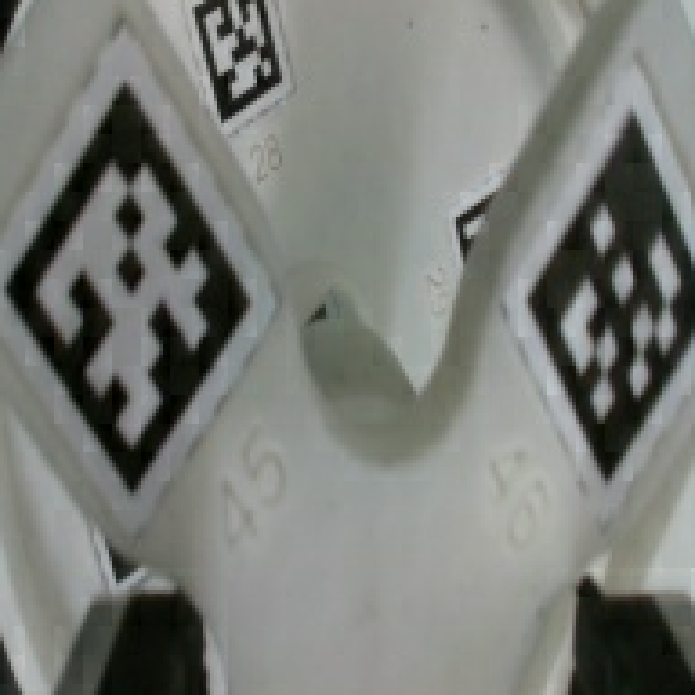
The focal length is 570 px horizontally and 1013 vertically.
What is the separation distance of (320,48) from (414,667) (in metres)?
0.127

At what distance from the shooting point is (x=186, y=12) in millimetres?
169

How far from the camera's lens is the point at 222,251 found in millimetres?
61

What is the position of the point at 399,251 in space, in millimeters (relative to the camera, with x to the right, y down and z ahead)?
(17, -18, 185)

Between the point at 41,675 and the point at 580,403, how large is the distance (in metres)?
0.176

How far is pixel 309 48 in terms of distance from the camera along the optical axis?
174mm

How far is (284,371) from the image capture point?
0.065 meters

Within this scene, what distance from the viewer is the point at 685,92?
0.221 feet

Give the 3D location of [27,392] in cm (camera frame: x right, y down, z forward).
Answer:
(-3.4, 0.3, 6.0)

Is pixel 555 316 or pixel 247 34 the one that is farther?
pixel 247 34

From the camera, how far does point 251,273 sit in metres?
0.062

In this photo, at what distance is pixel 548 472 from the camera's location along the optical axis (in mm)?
72

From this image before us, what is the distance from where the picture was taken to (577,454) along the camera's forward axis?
0.072 m

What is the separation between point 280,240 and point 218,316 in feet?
0.391

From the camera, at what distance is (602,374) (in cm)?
7.1

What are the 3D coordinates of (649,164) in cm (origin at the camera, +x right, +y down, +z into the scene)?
(3.6, -1.2, 6.8)

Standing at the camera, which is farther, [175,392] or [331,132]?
[331,132]

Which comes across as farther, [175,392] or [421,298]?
[421,298]
